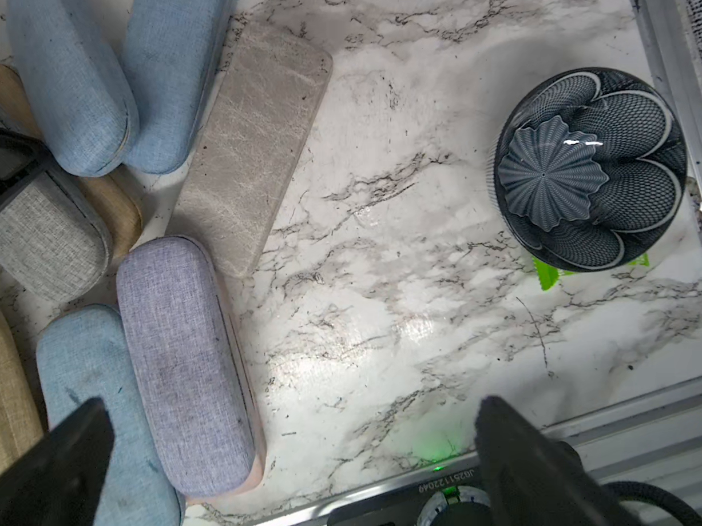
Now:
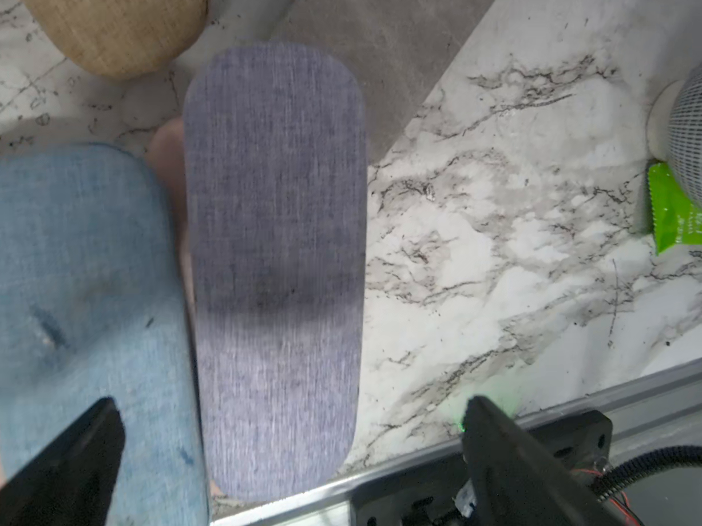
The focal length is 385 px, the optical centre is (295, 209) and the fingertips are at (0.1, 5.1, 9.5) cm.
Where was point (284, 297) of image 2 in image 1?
[172, 369]
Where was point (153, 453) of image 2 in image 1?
[133, 463]
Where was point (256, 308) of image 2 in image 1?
[160, 377]
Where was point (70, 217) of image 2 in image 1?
[77, 343]
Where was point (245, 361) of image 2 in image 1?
[161, 406]
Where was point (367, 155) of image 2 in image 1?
[207, 283]
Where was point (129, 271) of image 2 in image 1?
[106, 364]
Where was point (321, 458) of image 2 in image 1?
[224, 466]
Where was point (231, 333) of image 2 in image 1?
[152, 391]
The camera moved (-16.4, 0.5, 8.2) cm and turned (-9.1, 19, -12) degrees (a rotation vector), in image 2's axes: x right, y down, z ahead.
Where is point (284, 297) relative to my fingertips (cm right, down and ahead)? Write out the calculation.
Match in image 1: (172, 369)
Lens distortion: small
Corrected for the turn = (172, 369) rotated by (9.1, -19, 12) degrees = (-11, 278)
Shift in x = -11 − 284 = -295 px
Pixels from centre = -11 − 295 = -306 px
Depth = (focal length × move right − pixels from centre × move ahead) / shift = (385 × (-16.4) − (-306) × 8.2) / (-295) = (-6314 − (-2509.2)) / (-295) = -3804.8 / (-295) = 12.9 cm
Right of the camera ≈ -0.4 cm
Down from the camera ≈ 2.8 cm
From the fingertips = (right, down, depth) − fingertips = (-0.4, 2.8, 12.9) − (0.1, 5.1, 9.5) = (-0.5, -2.3, 3.4) cm
Between the fingers? no
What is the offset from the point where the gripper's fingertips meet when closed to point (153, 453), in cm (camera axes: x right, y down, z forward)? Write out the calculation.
Match in image 1: (133, 463)
Lens distortion: small
Corrected for the turn = (133, 463) rotated by (9.1, -19, 12) degrees = (-79, 375)
Shift in x = -79 − 153 = -232 px
Pixels from centre = -79 − 295 = -374 px
Depth = (focal length × move right − pixels from centre × move ahead) / shift = (385 × (-16.4) − (-374) × 8.2) / (-232) = (-6314 − (-3066.8)) / (-232) = -3247.2 / (-232) = 14.0 cm
Right of the camera ≈ -5.2 cm
Down from the camera ≈ 8.3 cm
From the fingertips = (right, down, depth) − fingertips = (-5.2, 8.3, 14.0) − (0.1, 5.1, 9.5) = (-5.3, 3.2, 4.5) cm
Between the fingers? no
